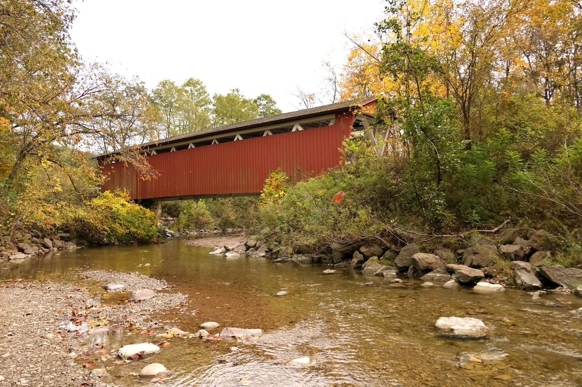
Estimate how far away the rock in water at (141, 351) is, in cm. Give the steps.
Edge pixels: (117, 353), (159, 347)
Actual span ≈ 37.4 cm
Span in pixels = √((159 − 117)² + (353 − 347)²) = 42 px
Focal length ≈ 340 px
Depth = focal length × actual span ÷ span in pixels = 340 × 37.4 ÷ 42 = 302.8 cm
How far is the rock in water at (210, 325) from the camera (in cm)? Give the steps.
Edge pixels: (200, 326), (219, 324)
Actual span ≈ 21.1 cm
Span in pixels = √((219 − 200)² + (326 − 324)²) = 19 px
Depth = focal length × actual span ÷ span in pixels = 340 × 21.1 ÷ 19 = 377.6 cm
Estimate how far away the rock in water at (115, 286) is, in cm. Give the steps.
Edge pixels: (103, 286), (124, 286)
Actual span ≈ 38.5 cm
Span in pixels = 124 − 103 = 21 px
Depth = focal length × actual span ÷ span in pixels = 340 × 38.5 ÷ 21 = 623.3 cm
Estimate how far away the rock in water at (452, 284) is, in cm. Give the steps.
Edge pixels: (442, 284), (460, 284)
Actual span ≈ 28.0 cm
Span in pixels = 460 − 442 = 18 px
Depth = focal length × actual span ÷ span in pixels = 340 × 28.0 ÷ 18 = 528.9 cm
